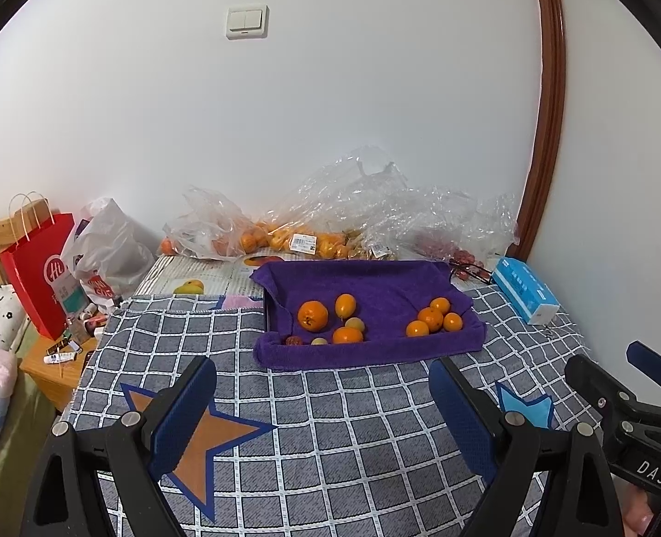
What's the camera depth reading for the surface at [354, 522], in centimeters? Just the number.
18.2

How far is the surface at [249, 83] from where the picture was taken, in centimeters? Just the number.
49.0

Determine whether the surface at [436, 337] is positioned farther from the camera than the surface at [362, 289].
no

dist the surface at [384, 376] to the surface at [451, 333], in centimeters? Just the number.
12.0

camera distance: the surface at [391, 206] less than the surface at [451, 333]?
no

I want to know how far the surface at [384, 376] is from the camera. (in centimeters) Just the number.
34.6

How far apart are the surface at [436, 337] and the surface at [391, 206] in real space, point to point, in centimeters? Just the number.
30.8

